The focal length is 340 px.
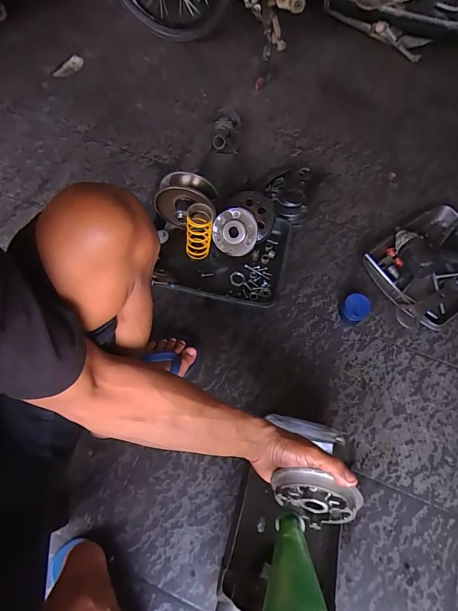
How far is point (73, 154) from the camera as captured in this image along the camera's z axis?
3.249 feet

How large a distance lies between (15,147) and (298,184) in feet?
2.748

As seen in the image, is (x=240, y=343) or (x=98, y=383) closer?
(x=98, y=383)

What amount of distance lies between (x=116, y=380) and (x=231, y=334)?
1.306 feet

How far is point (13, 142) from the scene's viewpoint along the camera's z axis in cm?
101.2

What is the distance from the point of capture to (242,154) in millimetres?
987

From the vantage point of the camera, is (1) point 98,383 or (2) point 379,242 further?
(2) point 379,242

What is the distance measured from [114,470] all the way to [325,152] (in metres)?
1.021

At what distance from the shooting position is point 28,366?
0.296m

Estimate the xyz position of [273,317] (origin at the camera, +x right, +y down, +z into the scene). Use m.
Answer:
(0.105, 0.028, 0.795)

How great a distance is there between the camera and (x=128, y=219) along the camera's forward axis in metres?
0.343

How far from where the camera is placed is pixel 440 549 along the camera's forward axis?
596 mm

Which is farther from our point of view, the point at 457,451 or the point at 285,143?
the point at 285,143

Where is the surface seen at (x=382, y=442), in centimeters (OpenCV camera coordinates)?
(30.8, 27.5, 67.3)

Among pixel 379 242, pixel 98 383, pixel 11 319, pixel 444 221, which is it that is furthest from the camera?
pixel 444 221

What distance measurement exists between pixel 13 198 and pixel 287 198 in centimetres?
73.7

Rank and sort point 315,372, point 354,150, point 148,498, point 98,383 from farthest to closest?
point 354,150, point 315,372, point 148,498, point 98,383

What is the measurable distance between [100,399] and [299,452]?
25.5 centimetres

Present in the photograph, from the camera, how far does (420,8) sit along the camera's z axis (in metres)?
1.152

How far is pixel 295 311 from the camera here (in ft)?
2.603

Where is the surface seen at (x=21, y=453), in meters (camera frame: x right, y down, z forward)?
(-0.267, 0.190, 0.435)

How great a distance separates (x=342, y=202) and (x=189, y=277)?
0.486 meters

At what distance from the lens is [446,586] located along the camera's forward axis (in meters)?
0.573
